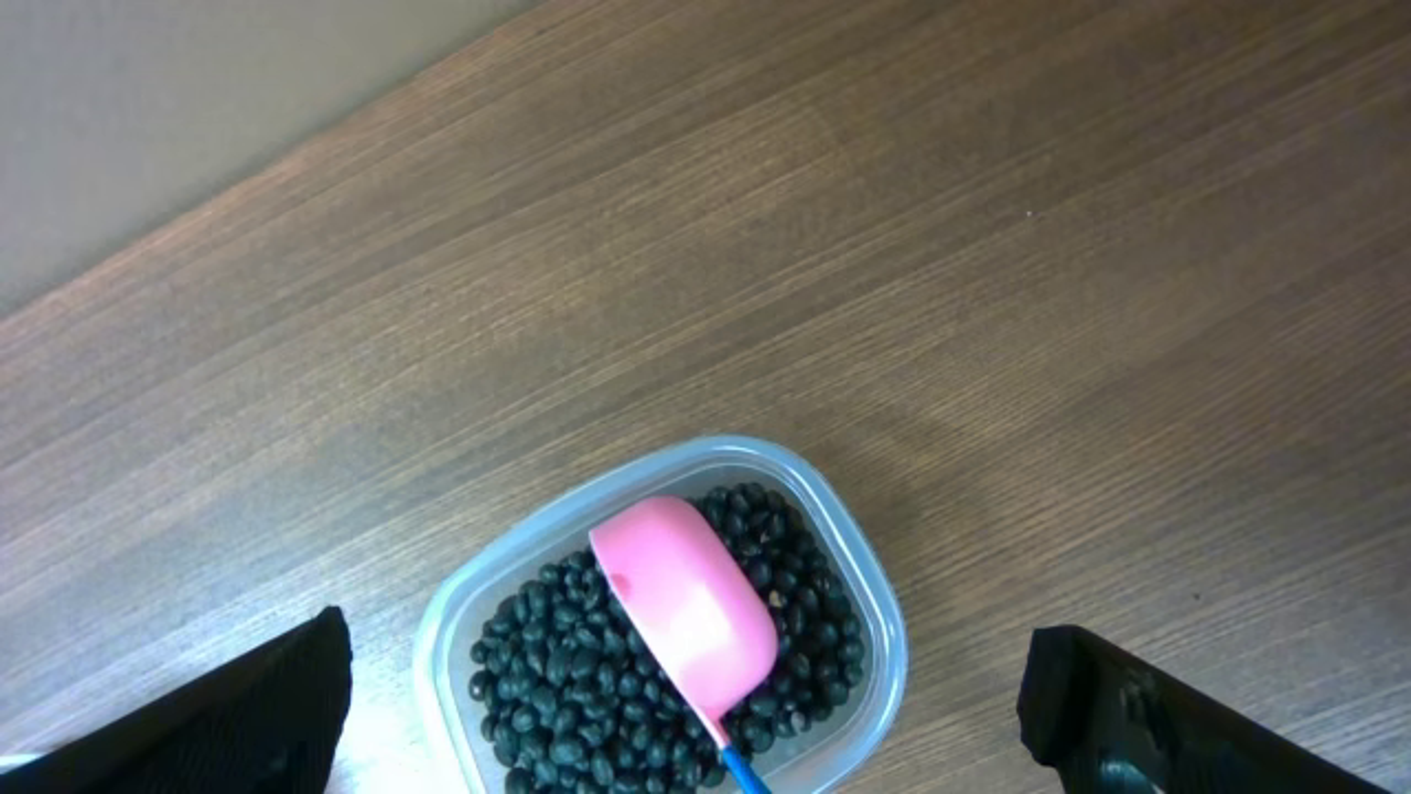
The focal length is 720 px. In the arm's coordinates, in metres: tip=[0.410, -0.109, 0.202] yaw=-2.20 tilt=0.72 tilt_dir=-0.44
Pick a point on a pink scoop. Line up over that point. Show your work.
Pink scoop: pixel (697, 614)
Where the gripper would land: (774, 624)
Offset right in the picture ≈ -0.021 m
Offset up in the picture ≈ 0.003 m
Picture right, in the arm's axes = (cos(yaw), sin(yaw)) = (cos(-2.20), sin(-2.20)) = (-0.589, -0.808)
Picture up, in the arm's axes = (-sin(yaw), cos(yaw)) = (0.808, -0.589)
Move = offset right × picture right + offset up × picture up = -0.021 × (-0.589, -0.808) + 0.003 × (0.808, -0.589) = (0.015, 0.015) m
Goal = tip + move = (0.410, -0.109) + (0.015, 0.015) = (0.425, -0.094) m
Length of the move = √(0.015² + 0.015²) = 0.021 m
Lined up before the move (within 0.02 m)? 0.021 ≥ 0.02, so no
